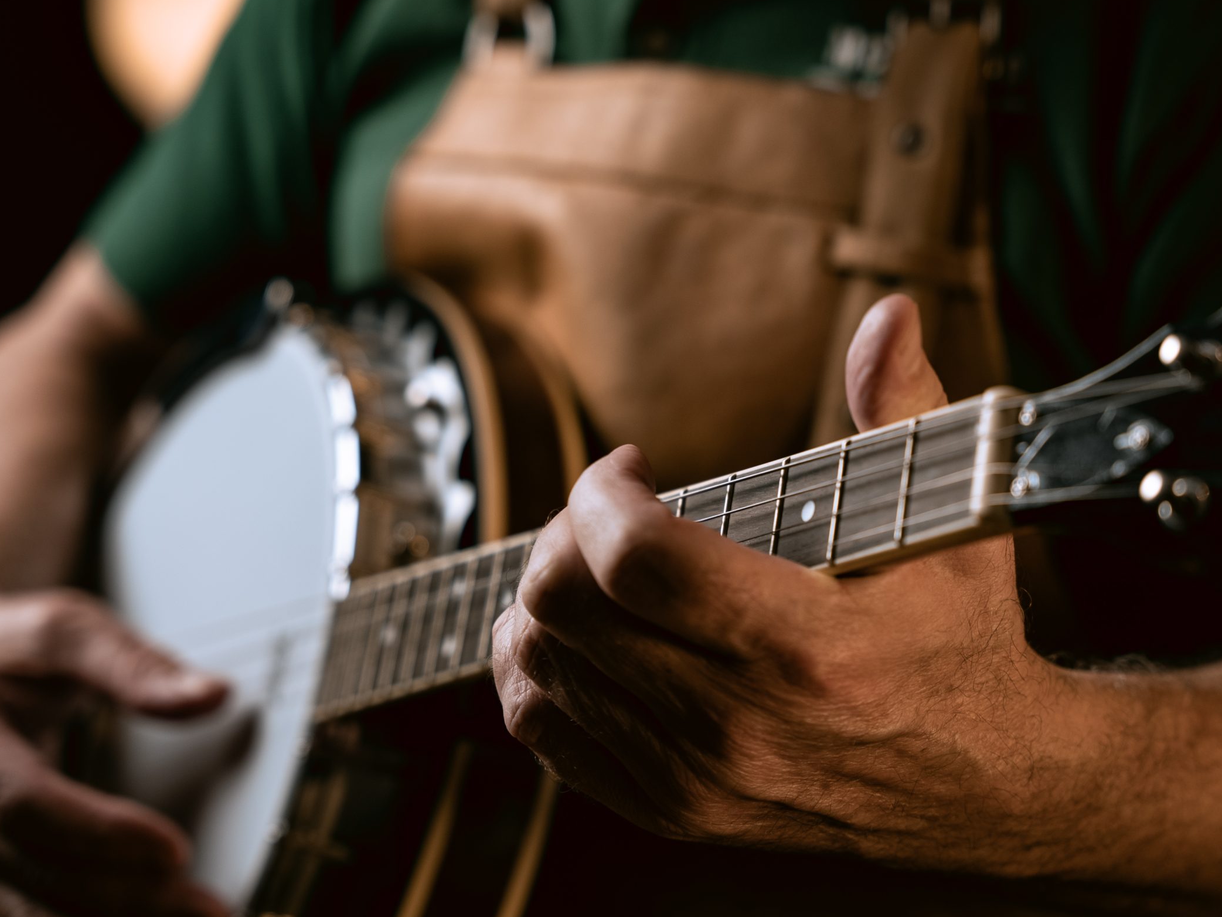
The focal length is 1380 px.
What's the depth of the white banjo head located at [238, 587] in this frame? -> 24.6 inches
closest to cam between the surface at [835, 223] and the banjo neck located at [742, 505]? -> the banjo neck located at [742, 505]
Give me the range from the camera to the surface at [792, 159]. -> 21.2 inches
